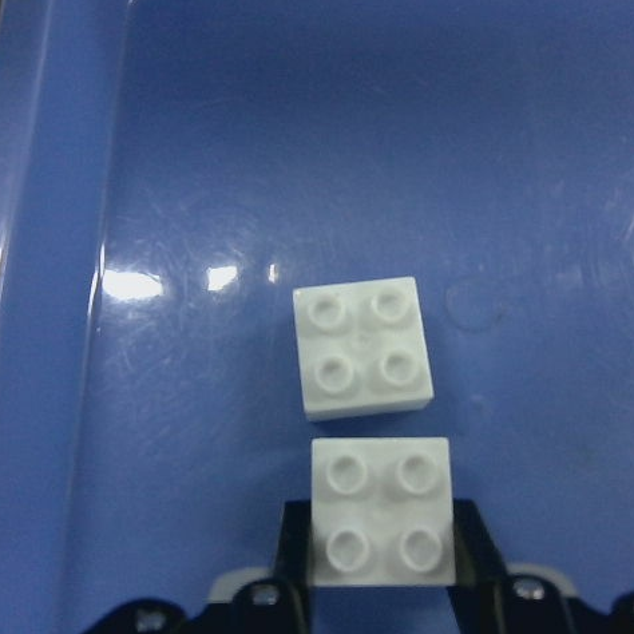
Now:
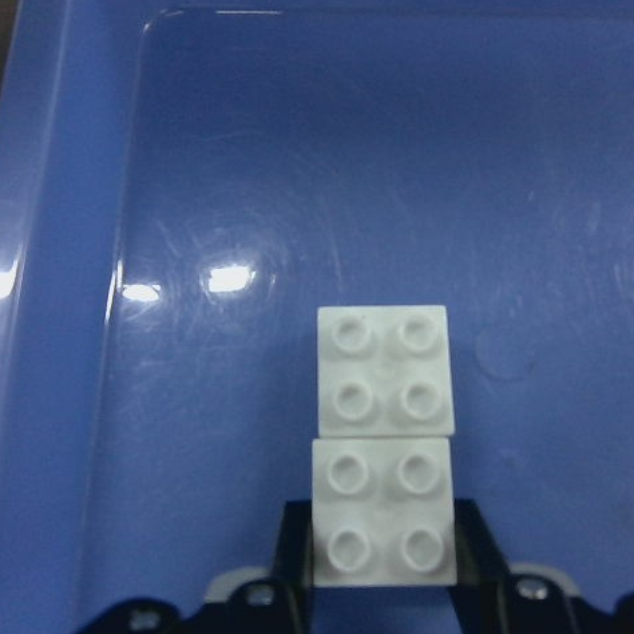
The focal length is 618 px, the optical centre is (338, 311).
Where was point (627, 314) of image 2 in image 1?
[593, 268]
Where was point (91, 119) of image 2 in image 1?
[78, 86]
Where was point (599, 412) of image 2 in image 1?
[565, 360]
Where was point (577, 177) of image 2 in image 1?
[545, 139]
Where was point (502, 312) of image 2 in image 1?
[473, 267]
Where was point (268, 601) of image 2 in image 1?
on the gripper
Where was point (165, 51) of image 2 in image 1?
[149, 23]
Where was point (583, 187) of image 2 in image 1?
[551, 149]
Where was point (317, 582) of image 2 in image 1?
on the gripper
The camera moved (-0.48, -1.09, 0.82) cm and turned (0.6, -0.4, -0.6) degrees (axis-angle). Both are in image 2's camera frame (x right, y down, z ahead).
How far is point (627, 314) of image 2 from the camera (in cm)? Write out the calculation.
Same point in image 1: (593, 268)
Lens distortion: small
With the camera's turn undone = (593, 268) rotated by (-0.6, 0.4, 0.6) degrees = (598, 277)
Shift in y = 277 - 314 = -37 px
Pixels from centre = 277 - 311 = -34 px
Depth = (focal length * move down - pixels from centre * move ahead) / shift = (618 * (-1.09) - (-34) * 0.82) / (-37) = (-673.62 - (-27.88)) / (-37) = -645.74 / (-37) = 17.5 cm
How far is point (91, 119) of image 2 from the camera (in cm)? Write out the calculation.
Same point in image 1: (78, 86)
Lens distortion: small
With the camera's turn undone = (78, 86) rotated by (-0.6, 0.4, 0.6) degrees = (86, 91)
Shift in y = 91 - 119 = -28 px
Pixels from centre = 91 - 311 = -220 px
Depth = (focal length * move down - pixels from centre * move ahead) / shift = (618 * (-1.09) - (-220) * 0.82) / (-28) = (-673.62 - (-180.4)) / (-28) = -493.22 / (-28) = 17.6 cm
